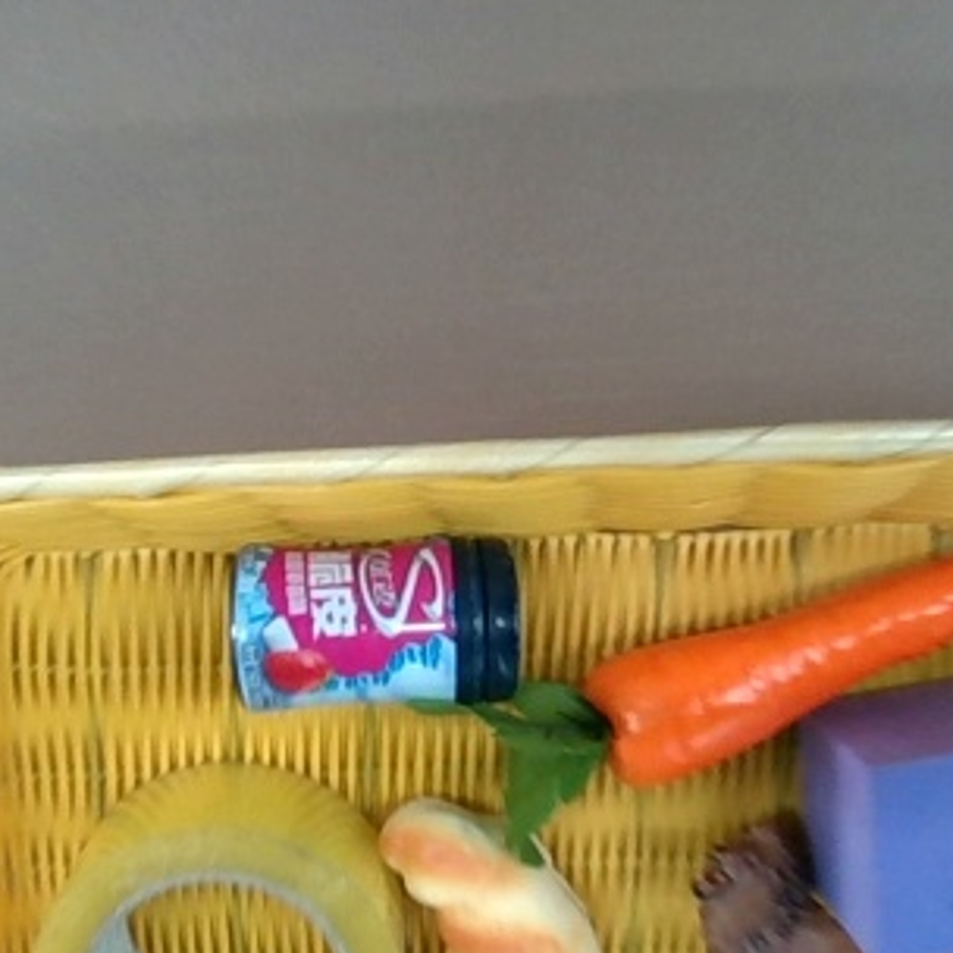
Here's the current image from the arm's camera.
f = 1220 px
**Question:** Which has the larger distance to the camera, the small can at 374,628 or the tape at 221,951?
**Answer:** the tape

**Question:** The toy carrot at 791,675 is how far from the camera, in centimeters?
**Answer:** about 35.2 cm

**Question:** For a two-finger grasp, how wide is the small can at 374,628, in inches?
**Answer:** about 1.6 in

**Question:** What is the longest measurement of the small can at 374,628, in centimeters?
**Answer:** about 7.8 cm

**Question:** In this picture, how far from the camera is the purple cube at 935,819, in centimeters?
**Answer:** about 33.6 cm

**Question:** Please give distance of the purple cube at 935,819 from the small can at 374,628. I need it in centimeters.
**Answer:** about 16.4 cm

